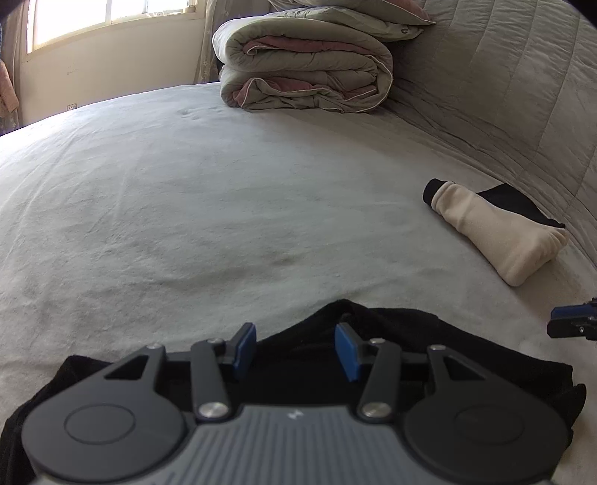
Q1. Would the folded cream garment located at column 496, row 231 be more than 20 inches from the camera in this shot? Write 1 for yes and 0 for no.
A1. 0

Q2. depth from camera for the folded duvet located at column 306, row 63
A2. 23.6 inches

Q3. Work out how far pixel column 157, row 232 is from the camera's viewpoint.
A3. 10.3 inches

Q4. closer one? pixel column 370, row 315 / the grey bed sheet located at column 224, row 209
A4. pixel column 370, row 315

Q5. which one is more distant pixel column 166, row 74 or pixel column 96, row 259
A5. pixel column 166, row 74

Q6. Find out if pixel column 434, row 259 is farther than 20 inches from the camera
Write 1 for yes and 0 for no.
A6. 0

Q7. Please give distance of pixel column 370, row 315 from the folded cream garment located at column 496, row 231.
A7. 8.3 inches

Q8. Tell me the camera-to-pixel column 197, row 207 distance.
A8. 11.7 inches

